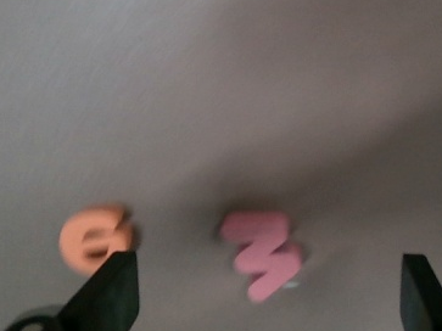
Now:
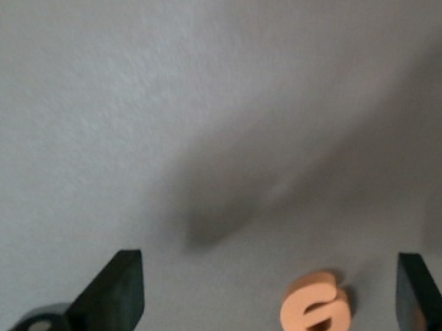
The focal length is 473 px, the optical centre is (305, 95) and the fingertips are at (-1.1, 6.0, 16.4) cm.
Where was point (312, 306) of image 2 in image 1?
[90, 231]
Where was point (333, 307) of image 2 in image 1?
[110, 237]
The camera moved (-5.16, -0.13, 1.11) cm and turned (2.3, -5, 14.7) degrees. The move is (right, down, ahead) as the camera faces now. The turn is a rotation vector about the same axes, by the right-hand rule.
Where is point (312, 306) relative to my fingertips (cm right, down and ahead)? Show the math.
Match in image 1: (90, 231)
Lens distortion: small
Without the rotation = (90, 231) rotated by (-2.3, 5, -14.7) degrees = (178, 291)
Parallax in x = 178 - 312 = -134 px
Pixels from centre = 178 - 305 = -127 px
Depth = (focal length * move right - pixels from centre * move ahead) / parallax = (473 * (-5.16) - (-127) * 1.11) / (-134) = (-2440.68 - (-140.97)) / (-134) = -2299.71 / (-134) = 17.2 cm
Right of the camera = (x - centre x) * depth / focal length = (312 - 305) * 17.2 / 473 = 0.3 cm
Down from the camera = (y - centre y) * depth / focal length = (306 - 95) * 17.2 / 473 = 7.7 cm
From the fingertips = (right, down, depth) - fingertips = (0.3, 7.7, 17.2) - (-1.1, 6.0, 16.4) = (1.4, 1.7, 0.8) cm
Between the fingers? no
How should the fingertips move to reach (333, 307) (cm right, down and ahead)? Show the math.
Match in image 1: (110, 237)
Lens distortion: small
Without the rotation = (110, 237) rotated by (-2.3, 5, -14.7) degrees = (197, 293)
Parallax in x = 197 - 333 = -136 px
Pixels from centre = 197 - 305 = -108 px
Depth = (focal length * move right - pixels from centre * move ahead) / parallax = (473 * (-5.16) - (-108) * 1.11) / (-136) = (-2440.68 - (-119.88)) / (-136) = -2320.8 / (-136) = 17.1 cm
Right of the camera = (x - centre x) * depth / focal length = (333 - 305) * 17.1 / 473 = 1.0 cm
Down from the camera = (y - centre y) * depth / focal length = (307 - 95) * 17.1 / 473 = 7.7 cm
From the fingertips = (right, down, depth) - fingertips = (1.0, 7.7, 17.1) - (-1.1, 6.0, 16.4) = (2.1, 1.7, 0.7) cm
Between the fingers? no
